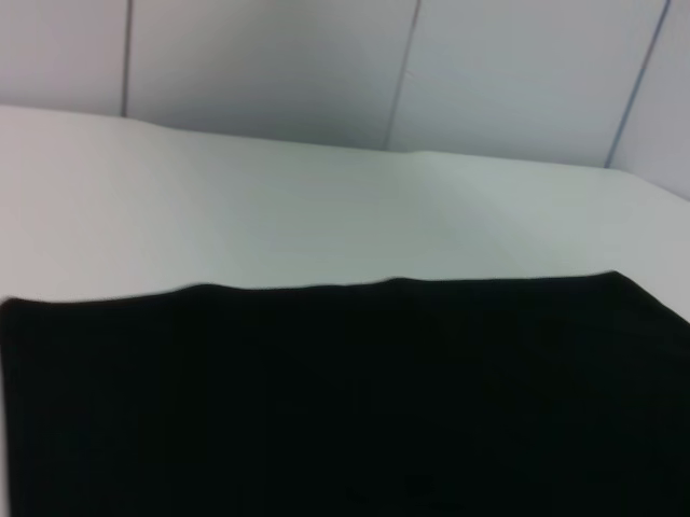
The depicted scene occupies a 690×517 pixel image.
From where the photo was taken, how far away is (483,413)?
1.275ft

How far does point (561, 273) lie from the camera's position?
61.2 cm

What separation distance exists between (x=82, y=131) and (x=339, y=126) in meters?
0.339

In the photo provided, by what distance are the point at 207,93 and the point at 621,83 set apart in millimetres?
635

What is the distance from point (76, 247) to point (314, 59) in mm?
468

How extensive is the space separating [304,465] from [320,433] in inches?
1.02

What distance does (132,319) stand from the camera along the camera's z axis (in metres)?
0.399

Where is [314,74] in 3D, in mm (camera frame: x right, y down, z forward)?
(-30, -241, 844)

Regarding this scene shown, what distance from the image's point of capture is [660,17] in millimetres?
986

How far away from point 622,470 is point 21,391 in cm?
32.0

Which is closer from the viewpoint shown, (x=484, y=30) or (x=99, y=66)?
(x=99, y=66)

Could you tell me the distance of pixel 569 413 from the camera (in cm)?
40.6

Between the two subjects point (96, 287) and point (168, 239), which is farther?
point (168, 239)

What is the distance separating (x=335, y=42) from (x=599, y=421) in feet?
1.948

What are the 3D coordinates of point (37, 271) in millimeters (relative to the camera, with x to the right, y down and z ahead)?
(-194, 6, 429)

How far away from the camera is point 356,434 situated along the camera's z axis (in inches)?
13.70

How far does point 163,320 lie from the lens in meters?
0.404

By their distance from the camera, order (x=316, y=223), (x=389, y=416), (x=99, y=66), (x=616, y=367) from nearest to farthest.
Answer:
(x=389, y=416), (x=616, y=367), (x=316, y=223), (x=99, y=66)

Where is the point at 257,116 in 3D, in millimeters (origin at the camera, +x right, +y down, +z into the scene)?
(-103, -187, 842)

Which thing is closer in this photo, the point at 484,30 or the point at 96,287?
the point at 96,287

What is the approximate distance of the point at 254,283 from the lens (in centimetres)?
47.3

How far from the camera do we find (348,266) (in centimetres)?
53.0

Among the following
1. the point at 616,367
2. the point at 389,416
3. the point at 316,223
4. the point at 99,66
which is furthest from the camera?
the point at 99,66
